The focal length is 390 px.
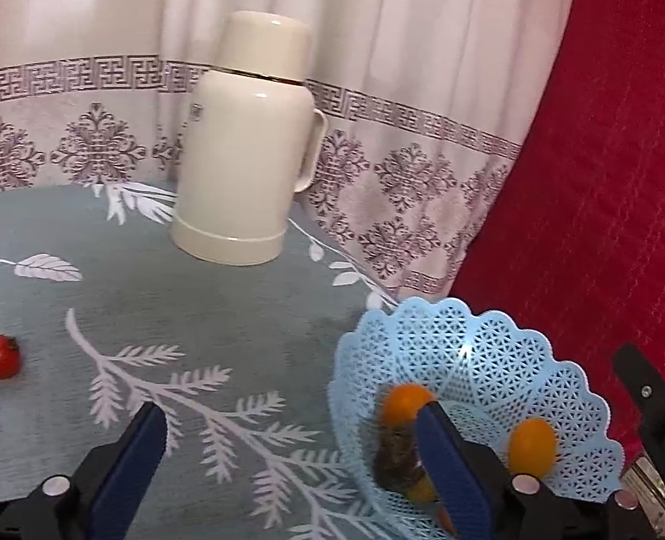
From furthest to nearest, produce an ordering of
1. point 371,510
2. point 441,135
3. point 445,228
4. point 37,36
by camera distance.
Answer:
point 445,228, point 441,135, point 37,36, point 371,510

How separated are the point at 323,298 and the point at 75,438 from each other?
0.243m

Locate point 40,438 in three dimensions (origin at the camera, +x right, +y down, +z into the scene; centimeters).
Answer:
(-16.0, 9.1, 15.2)

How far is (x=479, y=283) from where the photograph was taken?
1076mm

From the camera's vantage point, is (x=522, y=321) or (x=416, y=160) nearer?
(x=416, y=160)

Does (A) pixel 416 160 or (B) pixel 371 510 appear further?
(A) pixel 416 160

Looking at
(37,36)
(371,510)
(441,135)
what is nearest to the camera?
(371,510)

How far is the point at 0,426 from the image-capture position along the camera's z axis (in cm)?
14.5

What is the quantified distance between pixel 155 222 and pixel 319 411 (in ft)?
0.970

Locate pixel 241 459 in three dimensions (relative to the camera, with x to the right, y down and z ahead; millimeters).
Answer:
(-49, 105, 191)

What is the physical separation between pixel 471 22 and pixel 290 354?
2.575 feet

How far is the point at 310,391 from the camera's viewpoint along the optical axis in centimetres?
25.4

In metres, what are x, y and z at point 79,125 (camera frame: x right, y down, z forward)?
(-0.348, -0.217, 0.432)

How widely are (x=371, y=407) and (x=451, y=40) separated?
2.361 feet

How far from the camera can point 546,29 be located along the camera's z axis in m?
0.818

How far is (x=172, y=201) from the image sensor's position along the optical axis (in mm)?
448

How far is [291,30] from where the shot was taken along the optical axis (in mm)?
297

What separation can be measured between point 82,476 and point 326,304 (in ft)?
0.939

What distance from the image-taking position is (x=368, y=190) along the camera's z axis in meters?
0.795

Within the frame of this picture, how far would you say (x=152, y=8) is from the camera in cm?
38.6

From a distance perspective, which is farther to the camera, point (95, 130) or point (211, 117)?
point (95, 130)

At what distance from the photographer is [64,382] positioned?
0.189m

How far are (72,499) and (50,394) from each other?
0.171 meters
